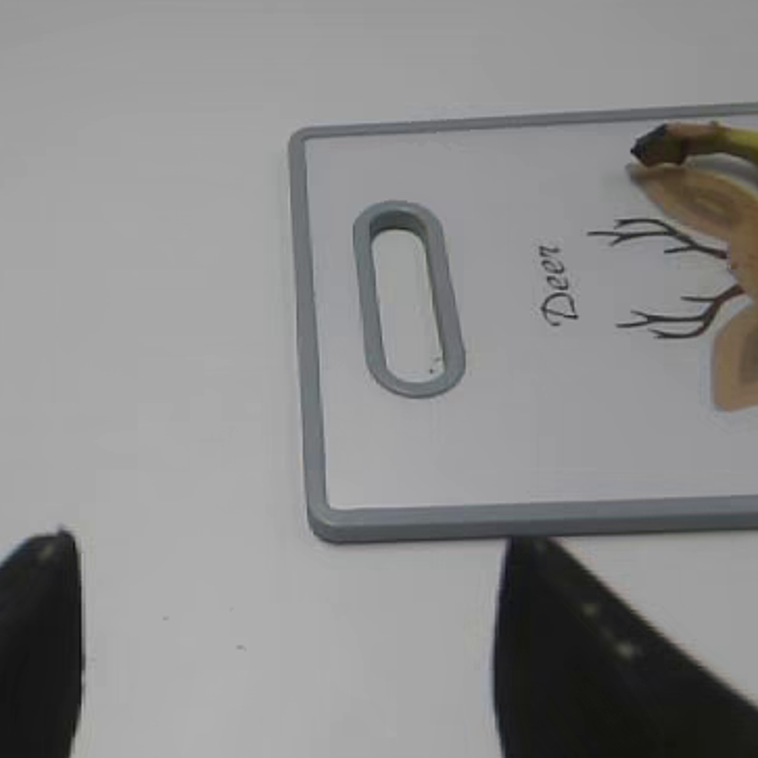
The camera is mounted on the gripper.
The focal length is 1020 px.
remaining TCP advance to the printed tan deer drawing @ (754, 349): 28 cm
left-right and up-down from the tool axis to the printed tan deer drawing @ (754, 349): 19 cm right and 8 cm down
